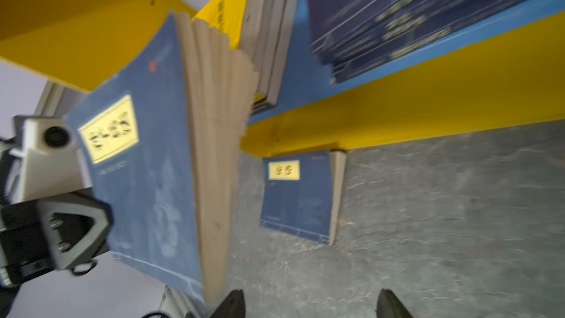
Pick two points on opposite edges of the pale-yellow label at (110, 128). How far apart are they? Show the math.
Actual size ≈ 3.4 cm
Endpoints: (102, 112), (122, 151)
Size in pixels = sqrt((122 - 102)^2 + (151 - 112)^2) = 44 px
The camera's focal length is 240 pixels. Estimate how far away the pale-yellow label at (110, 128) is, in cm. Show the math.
Distance = focal length * actual size / size in pixels = 240 * 3.4 / 44 = 18.5 cm
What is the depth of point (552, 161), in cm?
20.4
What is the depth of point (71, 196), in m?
0.22
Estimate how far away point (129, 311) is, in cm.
70.4
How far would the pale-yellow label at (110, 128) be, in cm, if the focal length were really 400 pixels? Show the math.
Distance = focal length * actual size / size in pixels = 400 * 3.4 / 44 = 30.9 cm
